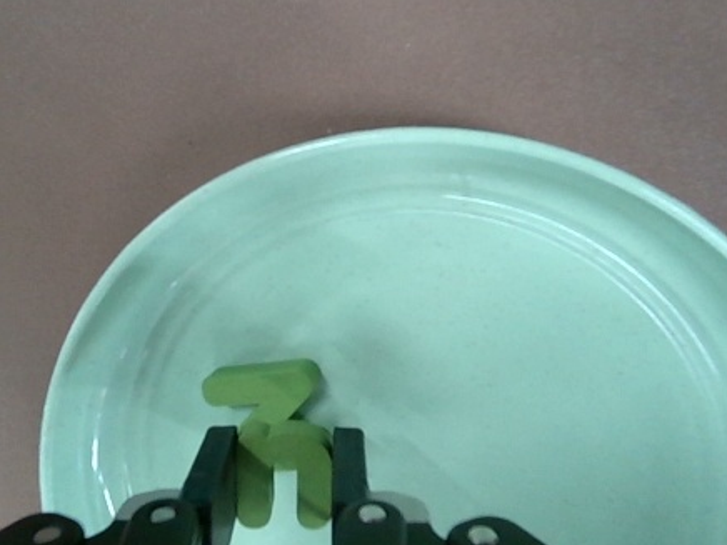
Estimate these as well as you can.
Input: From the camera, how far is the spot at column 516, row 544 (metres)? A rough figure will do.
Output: 0.11
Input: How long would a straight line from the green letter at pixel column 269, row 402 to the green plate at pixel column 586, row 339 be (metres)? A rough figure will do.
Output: 0.08
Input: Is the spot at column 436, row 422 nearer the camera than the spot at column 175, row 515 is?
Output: no
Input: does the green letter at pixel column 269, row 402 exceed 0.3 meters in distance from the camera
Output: no
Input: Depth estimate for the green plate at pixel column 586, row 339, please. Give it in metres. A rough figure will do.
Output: 0.17
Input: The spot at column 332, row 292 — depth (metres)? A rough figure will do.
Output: 0.17
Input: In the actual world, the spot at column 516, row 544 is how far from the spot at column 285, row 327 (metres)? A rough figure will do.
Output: 0.09
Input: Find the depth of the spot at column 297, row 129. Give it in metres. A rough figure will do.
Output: 0.17
